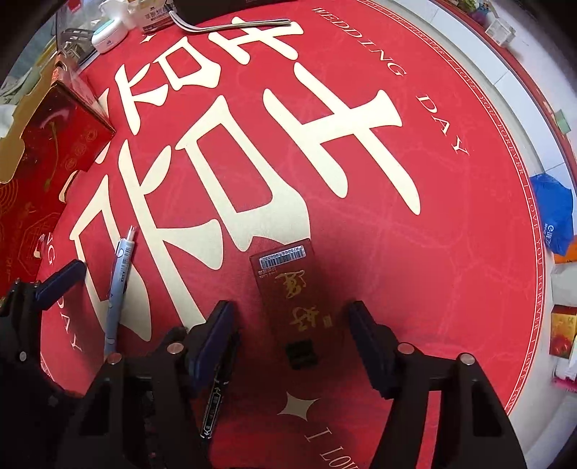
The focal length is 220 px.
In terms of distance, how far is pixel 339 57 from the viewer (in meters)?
0.143

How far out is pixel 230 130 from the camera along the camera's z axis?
13.4 cm

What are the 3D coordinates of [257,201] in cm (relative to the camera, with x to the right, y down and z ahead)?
(-2.0, -2.6, 12.9)

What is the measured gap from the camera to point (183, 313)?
0.402 feet

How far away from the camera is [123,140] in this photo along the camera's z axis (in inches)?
5.29

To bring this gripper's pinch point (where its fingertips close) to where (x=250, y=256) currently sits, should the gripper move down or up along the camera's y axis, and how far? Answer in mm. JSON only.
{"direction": "up", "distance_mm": 31}

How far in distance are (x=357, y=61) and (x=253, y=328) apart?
231mm

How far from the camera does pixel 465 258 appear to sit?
0.416ft

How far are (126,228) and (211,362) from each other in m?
0.116

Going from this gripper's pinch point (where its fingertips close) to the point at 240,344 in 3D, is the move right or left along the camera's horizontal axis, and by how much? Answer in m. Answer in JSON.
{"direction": "left", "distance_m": 0.031}

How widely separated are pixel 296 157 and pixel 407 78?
147mm

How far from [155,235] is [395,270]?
0.508ft

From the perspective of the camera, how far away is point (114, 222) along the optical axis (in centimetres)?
12.8

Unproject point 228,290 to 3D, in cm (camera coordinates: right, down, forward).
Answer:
(-3.6, 2.6, 12.4)

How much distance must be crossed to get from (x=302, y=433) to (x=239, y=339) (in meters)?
0.085

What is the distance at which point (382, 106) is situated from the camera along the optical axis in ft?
0.450

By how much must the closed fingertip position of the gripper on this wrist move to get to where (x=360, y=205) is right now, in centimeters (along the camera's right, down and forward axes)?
(4.1, -6.1, 0.0)

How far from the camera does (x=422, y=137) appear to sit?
13.5 cm

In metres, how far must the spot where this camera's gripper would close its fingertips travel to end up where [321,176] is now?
0.081

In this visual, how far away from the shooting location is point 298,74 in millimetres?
139

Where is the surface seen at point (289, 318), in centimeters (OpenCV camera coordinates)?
(-0.1, 3.6, 10.9)

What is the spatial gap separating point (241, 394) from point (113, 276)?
0.118 m

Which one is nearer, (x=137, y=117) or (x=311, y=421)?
(x=311, y=421)
